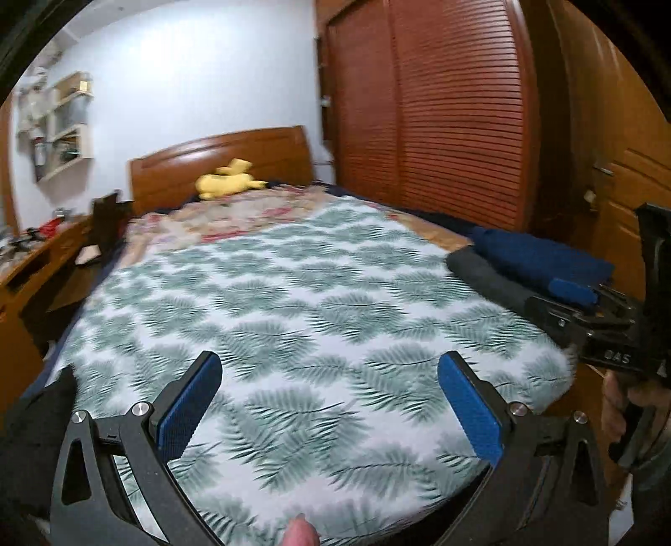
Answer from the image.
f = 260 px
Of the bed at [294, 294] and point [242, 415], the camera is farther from the bed at [294, 294].
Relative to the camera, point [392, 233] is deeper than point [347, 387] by 18.9 inches.
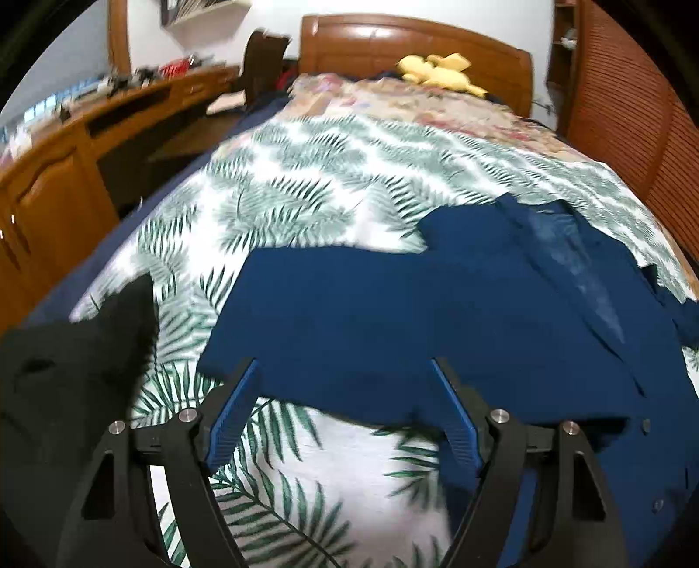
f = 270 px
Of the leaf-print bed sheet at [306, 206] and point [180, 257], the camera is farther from the leaf-print bed sheet at [306, 206].
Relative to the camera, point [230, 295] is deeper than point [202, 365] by 1.5 inches.
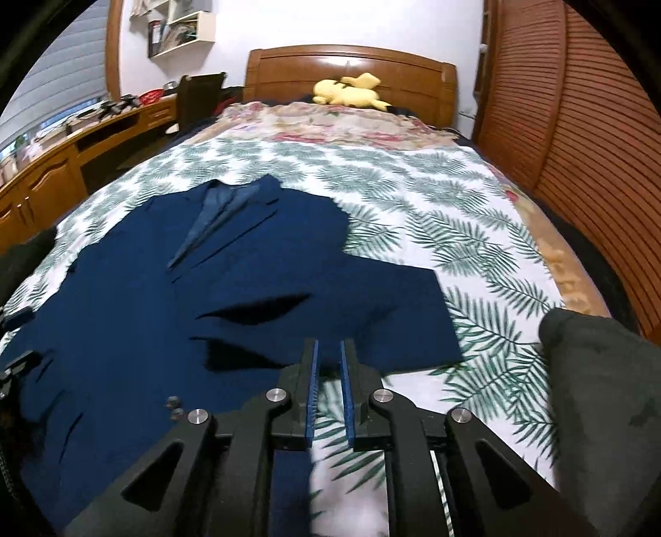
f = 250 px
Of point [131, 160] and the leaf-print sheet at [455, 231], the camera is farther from point [131, 160].
